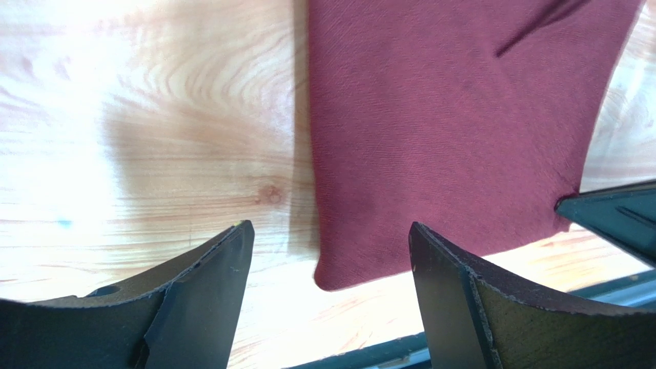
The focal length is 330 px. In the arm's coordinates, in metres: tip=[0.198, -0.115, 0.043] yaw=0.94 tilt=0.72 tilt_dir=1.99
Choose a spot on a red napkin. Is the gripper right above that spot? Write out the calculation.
Red napkin: at (458, 83)
Going straight down, the gripper lands at: (303, 205)
Error right in the picture ≈ 0.098 m
Error up in the picture ≈ 0.066 m
Picture right, in the arm's axes = (cos(yaw), sin(yaw)) = (cos(0.94), sin(0.94)) = (0.590, 0.808)
Picture up, in the arm's axes = (-sin(yaw), cos(yaw)) = (-0.808, 0.590)
Move = error right × picture right + error up × picture up = 0.098 × (0.590, 0.808) + 0.066 × (-0.808, 0.590) = (0.004, 0.118) m
Goal = tip + move = (0.198, -0.115) + (0.004, 0.118) = (0.202, 0.003) m
Distance to move = √(0.004² + 0.118²) = 0.118 m
Lined up (within 0.02 m)? 0.118 ≥ 0.02, so no
